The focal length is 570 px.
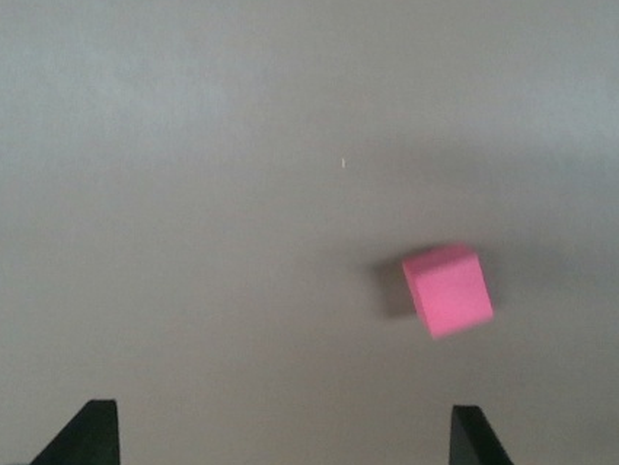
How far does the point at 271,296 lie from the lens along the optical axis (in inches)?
22.08

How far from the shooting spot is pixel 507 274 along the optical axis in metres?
0.563

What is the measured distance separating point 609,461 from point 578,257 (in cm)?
23.5

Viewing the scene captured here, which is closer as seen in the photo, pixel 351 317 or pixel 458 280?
pixel 458 280

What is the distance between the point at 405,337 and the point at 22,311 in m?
0.380

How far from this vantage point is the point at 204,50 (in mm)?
515

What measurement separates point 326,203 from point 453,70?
0.172 meters

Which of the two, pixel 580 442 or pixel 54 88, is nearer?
pixel 54 88

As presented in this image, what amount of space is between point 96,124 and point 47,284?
0.164 meters

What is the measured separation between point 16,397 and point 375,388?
1.190 ft

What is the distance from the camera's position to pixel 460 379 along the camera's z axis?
58.3 centimetres

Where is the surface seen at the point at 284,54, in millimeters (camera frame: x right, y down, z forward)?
(-23, -164, 517)

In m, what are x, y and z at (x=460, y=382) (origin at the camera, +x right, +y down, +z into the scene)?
(0.157, 0.156, 0.584)

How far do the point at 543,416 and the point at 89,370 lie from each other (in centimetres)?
47.3

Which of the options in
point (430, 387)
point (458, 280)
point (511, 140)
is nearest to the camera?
point (458, 280)

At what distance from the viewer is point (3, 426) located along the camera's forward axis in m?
0.579

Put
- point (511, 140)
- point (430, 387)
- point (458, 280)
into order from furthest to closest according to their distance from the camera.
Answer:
point (430, 387) → point (511, 140) → point (458, 280)

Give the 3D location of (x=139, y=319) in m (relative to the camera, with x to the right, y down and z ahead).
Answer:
(-0.168, 0.086, 0.562)

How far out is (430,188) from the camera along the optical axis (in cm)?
54.4

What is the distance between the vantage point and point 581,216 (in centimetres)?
55.4

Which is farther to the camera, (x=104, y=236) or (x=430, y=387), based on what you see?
(x=430, y=387)

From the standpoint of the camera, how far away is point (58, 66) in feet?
1.687

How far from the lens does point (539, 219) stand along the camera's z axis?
553 mm
